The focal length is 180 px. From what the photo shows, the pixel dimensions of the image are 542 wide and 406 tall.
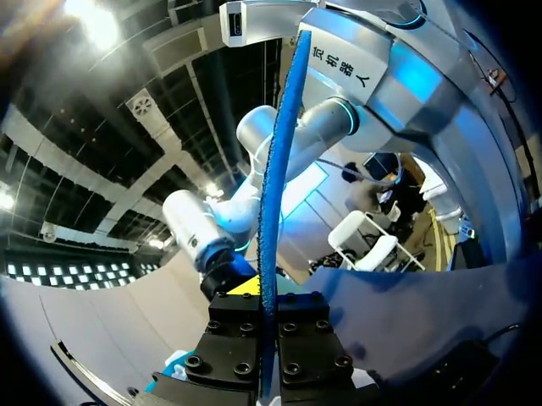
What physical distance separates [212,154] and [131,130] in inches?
102.56

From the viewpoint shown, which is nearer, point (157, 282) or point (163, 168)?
point (157, 282)

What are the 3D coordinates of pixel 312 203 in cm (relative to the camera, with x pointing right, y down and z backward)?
(53.0, -4.4, -220.2)

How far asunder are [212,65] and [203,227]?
3851mm

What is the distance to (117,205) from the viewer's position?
3408 mm

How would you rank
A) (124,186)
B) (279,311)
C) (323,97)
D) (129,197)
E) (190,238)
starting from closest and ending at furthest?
(279,311)
(190,238)
(323,97)
(124,186)
(129,197)

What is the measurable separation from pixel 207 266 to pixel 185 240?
6.6 centimetres

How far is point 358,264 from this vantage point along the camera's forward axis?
1.347 m

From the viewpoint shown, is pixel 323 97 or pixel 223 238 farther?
pixel 323 97

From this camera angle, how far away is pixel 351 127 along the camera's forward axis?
0.432 m

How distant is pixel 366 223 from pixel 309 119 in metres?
1.612

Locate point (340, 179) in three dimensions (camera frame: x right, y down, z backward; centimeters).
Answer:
(93.9, -36.0, -222.0)

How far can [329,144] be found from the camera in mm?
421

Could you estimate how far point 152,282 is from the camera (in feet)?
6.745

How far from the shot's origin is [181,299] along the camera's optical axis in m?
2.191

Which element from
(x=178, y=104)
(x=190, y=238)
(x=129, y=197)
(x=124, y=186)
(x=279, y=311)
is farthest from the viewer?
(x=129, y=197)

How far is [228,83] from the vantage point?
3281 millimetres

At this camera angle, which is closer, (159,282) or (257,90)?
(159,282)

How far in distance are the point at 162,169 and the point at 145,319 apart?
139.97 inches

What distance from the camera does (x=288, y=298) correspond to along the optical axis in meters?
0.081

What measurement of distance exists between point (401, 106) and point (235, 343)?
41.5cm

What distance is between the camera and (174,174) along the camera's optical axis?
4427mm

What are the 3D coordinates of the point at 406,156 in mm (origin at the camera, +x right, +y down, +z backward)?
(1930, -709, -1923)
